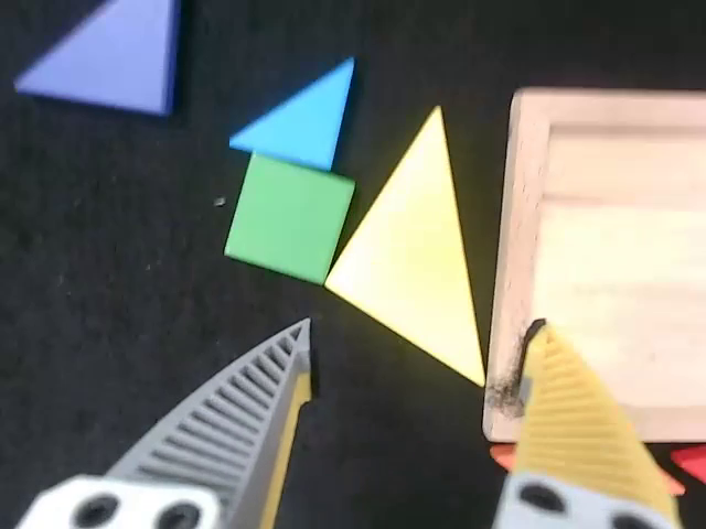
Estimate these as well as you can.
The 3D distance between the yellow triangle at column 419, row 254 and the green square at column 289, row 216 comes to 44 mm.
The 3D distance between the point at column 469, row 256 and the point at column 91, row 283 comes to 131 mm.
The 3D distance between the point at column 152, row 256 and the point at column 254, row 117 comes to 58 mm.
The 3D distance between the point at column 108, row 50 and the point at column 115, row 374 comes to 108 mm.
